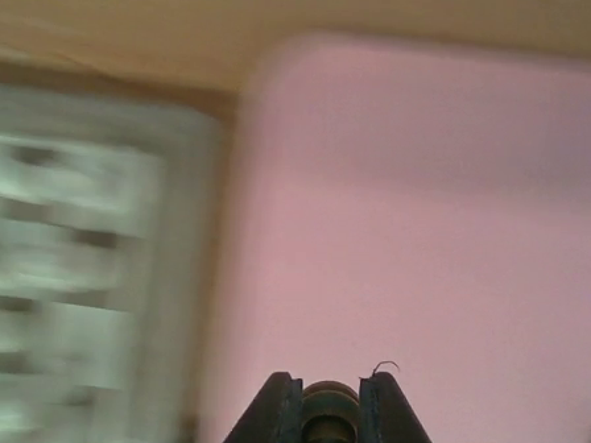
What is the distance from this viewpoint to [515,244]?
0.724 ft

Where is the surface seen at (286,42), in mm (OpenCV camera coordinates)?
(-4, -82, 237)

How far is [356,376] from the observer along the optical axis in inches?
8.79

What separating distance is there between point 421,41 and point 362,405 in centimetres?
19.3

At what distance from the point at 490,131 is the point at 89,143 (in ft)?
0.562

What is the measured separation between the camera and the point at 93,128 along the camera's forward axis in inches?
8.56

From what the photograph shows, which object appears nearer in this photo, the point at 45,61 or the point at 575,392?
the point at 575,392

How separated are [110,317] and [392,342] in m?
0.118

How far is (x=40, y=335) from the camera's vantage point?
0.214 meters

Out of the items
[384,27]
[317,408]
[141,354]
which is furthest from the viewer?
[384,27]

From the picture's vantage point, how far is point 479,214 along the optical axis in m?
0.223

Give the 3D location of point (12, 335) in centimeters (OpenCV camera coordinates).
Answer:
(-11.4, 4.6, 21.5)

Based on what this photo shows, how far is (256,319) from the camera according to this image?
22.7 centimetres

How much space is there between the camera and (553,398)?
0.705 feet

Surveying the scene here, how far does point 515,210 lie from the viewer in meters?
0.222

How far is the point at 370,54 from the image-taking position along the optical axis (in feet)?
0.754

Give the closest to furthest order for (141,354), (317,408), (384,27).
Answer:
(317,408)
(141,354)
(384,27)

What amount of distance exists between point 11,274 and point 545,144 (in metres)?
0.233

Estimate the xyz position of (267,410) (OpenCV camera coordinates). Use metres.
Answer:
(-0.004, 0.026, 0.073)

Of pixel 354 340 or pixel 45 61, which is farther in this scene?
pixel 45 61

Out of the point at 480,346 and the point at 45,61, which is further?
the point at 45,61

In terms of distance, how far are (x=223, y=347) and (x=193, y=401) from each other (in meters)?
0.025

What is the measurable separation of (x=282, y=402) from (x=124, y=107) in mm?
174
